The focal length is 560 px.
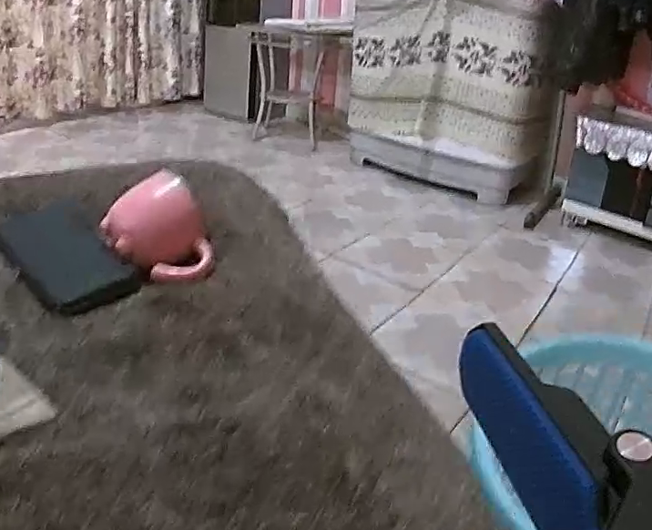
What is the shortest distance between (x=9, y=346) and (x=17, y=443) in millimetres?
95

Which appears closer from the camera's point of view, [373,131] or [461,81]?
[461,81]

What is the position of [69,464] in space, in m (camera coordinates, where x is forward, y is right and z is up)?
(0.267, -0.131, -0.113)

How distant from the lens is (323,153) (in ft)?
8.087

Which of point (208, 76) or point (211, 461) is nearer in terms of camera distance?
point (211, 461)

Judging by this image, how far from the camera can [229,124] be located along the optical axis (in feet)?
9.096

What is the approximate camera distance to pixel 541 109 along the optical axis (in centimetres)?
195.6

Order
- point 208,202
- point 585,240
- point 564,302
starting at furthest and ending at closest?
1. point 585,240
2. point 564,302
3. point 208,202

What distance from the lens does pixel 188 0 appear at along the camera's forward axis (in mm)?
2775

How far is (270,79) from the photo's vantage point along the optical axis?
2.746 m

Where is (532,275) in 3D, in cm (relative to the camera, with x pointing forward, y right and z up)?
(159.1, 61.2, -4.9)

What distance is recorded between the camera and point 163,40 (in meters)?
2.773

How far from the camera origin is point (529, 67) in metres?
1.791

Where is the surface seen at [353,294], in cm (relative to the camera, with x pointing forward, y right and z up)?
(143.3, 7.1, -7.6)

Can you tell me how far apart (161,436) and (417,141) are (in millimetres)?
1945

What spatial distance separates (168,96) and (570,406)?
10.366 ft

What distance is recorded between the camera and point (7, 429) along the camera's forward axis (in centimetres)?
27.7

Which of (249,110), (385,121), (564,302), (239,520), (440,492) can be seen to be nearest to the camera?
(239,520)

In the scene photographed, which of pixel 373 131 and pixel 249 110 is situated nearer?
pixel 373 131

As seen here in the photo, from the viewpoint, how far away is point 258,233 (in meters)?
0.534

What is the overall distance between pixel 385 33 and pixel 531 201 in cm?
87.6

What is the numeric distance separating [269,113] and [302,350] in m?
2.586

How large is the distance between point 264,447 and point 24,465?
0.432 ft
